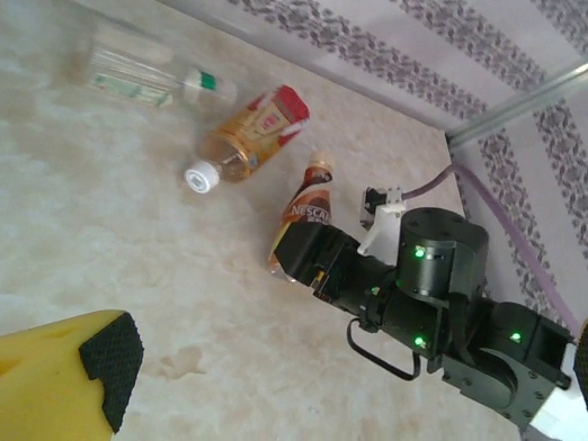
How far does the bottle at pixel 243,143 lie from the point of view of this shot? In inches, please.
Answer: Its depth is about 18.8 inches.
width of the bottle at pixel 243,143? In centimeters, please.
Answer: Just about 5.9 centimeters.
